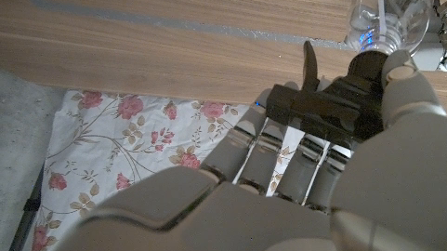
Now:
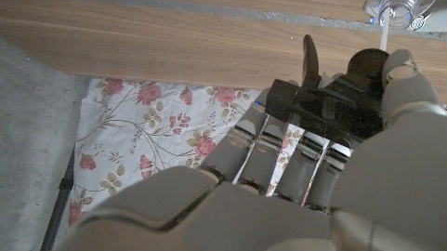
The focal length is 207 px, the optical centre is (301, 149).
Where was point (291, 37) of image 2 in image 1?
[279, 56]
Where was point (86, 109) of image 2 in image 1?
[60, 123]
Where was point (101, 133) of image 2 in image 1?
[75, 149]
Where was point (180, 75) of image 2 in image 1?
[164, 89]
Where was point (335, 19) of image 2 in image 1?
[325, 39]
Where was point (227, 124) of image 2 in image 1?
[213, 140]
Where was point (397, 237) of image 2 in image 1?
on the gripper
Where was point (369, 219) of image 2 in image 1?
on the gripper
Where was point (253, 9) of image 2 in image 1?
[238, 27]
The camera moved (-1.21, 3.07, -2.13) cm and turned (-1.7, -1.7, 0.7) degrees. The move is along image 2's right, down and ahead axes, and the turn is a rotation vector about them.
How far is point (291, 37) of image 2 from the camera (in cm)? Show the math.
Match in image 1: (279, 56)
Lens distortion: small, but non-square pixels can throw off triangulation
Depth ≈ 43.0 cm
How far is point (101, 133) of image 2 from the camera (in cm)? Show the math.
Match in image 1: (75, 149)
Lens distortion: small
Without the rotation = (75, 149) rotated by (1.7, 1.7, -0.7) degrees = (88, 146)
Parallax in x = 88 - 101 = -13 px
Pixels from centre = 88 - 301 = -213 px
Depth = (focal length × move right - pixels from centre × move ahead) / parallax = (207 × (-1.21) - (-213) × (-2.13)) / (-13) = (-250.47 - 453.69) / (-13) = -704.16 / (-13) = 54.2 cm
